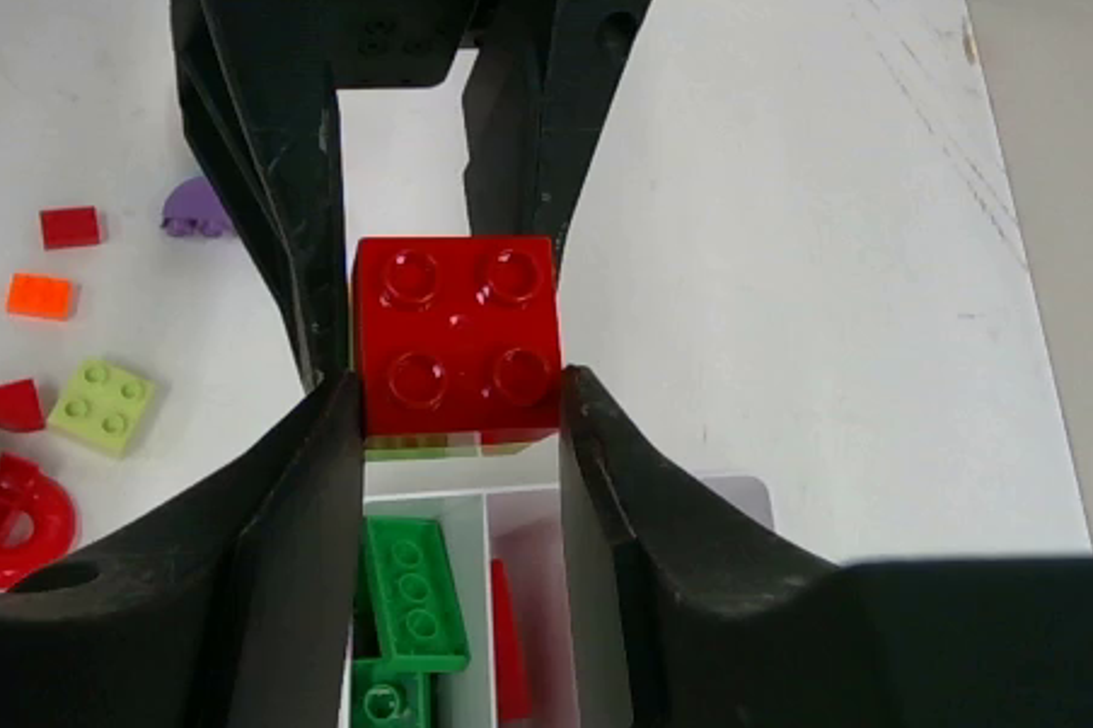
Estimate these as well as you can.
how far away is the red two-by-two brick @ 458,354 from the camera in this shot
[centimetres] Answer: approx. 15.0 cm
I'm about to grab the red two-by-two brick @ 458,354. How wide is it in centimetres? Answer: approx. 3.2 cm
